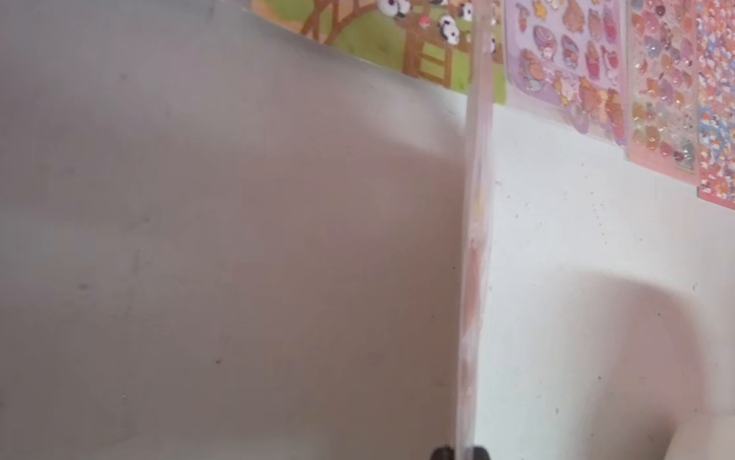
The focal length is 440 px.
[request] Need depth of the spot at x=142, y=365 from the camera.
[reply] 115mm
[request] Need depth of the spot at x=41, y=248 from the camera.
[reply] 108mm
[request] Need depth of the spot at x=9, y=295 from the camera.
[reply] 105mm
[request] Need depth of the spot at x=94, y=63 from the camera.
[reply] 114mm
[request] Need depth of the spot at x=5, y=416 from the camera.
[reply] 104mm
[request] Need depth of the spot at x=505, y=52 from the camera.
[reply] 180mm
